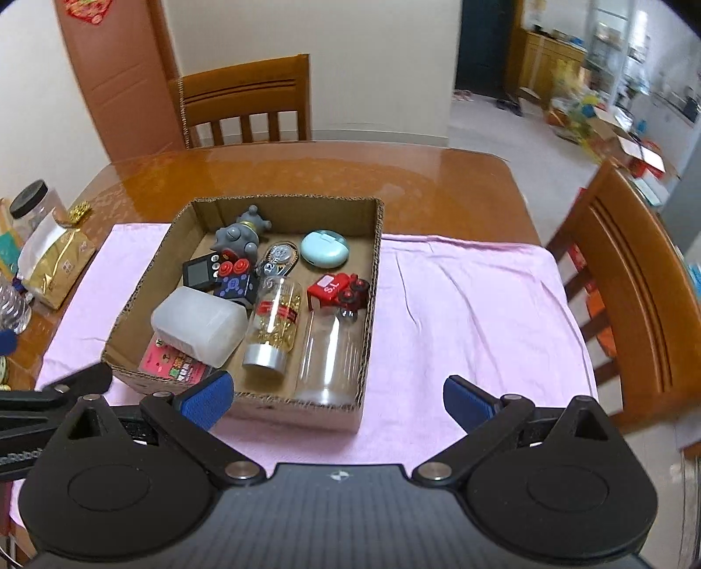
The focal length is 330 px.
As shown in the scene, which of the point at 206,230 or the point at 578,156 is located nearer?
the point at 206,230

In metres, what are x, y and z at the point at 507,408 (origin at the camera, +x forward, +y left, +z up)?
(0.081, -0.048, -0.031)

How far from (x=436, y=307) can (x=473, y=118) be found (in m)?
2.648

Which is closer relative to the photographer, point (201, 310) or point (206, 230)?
point (201, 310)

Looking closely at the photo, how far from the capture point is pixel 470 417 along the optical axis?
4.13 inches

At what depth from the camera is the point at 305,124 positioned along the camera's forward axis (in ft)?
2.485

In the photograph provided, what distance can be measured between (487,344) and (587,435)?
0.271m

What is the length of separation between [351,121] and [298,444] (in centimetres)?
209.5

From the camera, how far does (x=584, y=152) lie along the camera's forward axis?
2.067 meters

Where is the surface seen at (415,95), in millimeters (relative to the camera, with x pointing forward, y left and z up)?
(1689, -463, 1270)

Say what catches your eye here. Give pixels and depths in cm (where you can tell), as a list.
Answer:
- cardboard box (373, 280)
- red toy truck (337, 289): 31.7 cm
- clear jar (331, 355)
- gold bag (54, 262)
- pale blue case (325, 248): 36.7 cm
- pink cloth (473, 306): 35.1 cm

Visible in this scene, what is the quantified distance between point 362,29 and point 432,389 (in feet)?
6.311

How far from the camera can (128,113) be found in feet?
4.310

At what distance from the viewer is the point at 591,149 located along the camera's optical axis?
6.731ft

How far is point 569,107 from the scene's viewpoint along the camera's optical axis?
86.90 inches

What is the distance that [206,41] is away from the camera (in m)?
1.408

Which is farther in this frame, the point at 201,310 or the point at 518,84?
the point at 518,84

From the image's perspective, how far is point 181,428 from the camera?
0.226 feet
